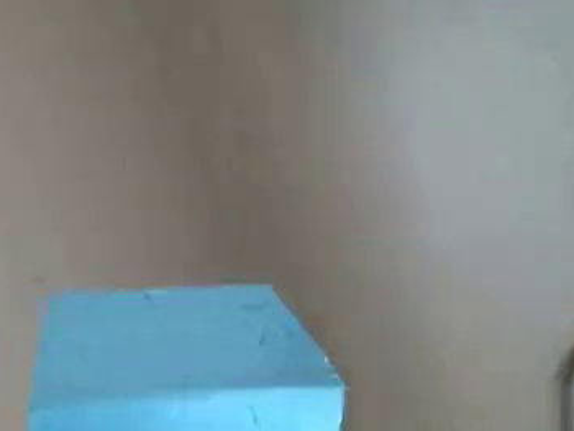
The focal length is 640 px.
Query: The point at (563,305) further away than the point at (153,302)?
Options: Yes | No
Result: Yes
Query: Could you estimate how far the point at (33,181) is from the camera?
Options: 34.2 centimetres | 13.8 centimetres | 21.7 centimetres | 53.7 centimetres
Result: 34.2 centimetres
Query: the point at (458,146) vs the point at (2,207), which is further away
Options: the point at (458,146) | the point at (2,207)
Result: the point at (458,146)
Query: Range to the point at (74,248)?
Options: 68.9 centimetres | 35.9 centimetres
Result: 35.9 centimetres
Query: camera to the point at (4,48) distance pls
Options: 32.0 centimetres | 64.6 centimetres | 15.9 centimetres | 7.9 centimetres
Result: 32.0 centimetres
